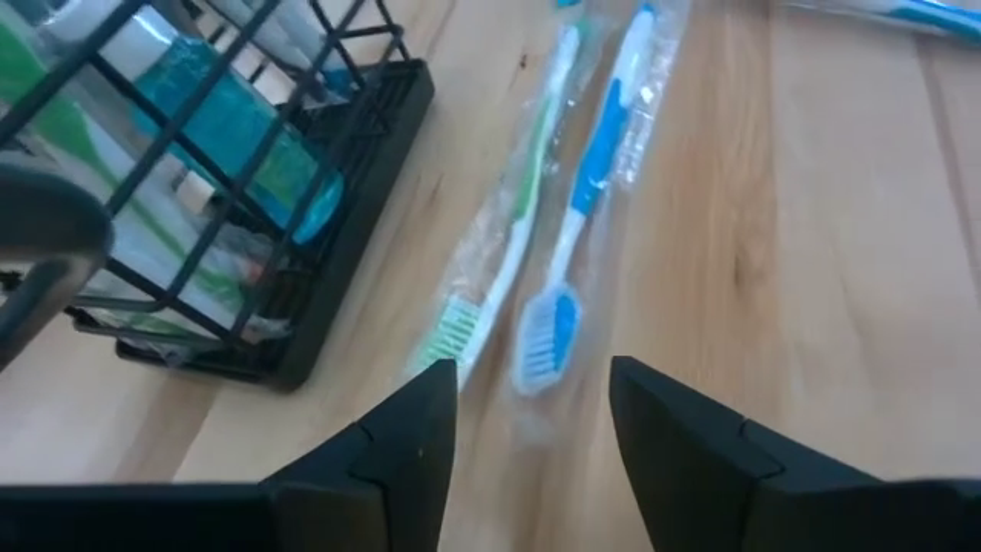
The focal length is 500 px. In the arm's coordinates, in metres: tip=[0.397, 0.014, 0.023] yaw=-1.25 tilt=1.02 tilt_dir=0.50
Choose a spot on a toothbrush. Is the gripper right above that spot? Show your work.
Toothbrush: pixel (554, 312)
Spot straight below the gripper: (565, 419)
Error right in the image ≈ 0.000 m
Error up in the image ≈ 0.029 m
Image right, in the arm's axes = (cos(yaw), sin(yaw)) = (cos(-1.25), sin(-1.25)) = (0.315, -0.949)
Image up, in the arm's axes = (-sin(yaw), cos(yaw)) = (0.949, 0.315)
Move = error right × image right + error up × image up = 0.000 × (0.315, -0.949) + 0.029 × (0.949, 0.315) = (0.028, 0.009) m
Goal = tip + move = (0.397, 0.014) + (0.028, 0.009) = (0.425, 0.023) m
Length of the move = √(0.028² + 0.009²) = 0.029 m
Lined up (within 0.02 m)? 0.029 ≥ 0.02, so no
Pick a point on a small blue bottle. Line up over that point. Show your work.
Small blue bottle: pixel (164, 60)
Spot straight below the gripper: (565, 419)
Error right in the image ≈ -0.085 m
Error up in the image ≈ 0.075 m
Image right, in the arm's axes = (cos(yaw), sin(yaw)) = (cos(-1.25), sin(-1.25)) = (0.315, -0.949)
Image up, in the arm's axes = (-sin(yaw), cos(yaw)) = (0.949, 0.315)
Move = error right × image right + error up × image up = -0.085 × (0.315, -0.949) + 0.075 × (0.949, 0.315) = (0.044, 0.104) m
Goal = tip + move = (0.397, 0.014) + (0.044, 0.104) = (0.441, 0.118) m
Length of the move = √(0.044² + 0.104²) = 0.113 m
Lined up before moving (within 0.02 m)? 0.113 ≥ 0.02, so no
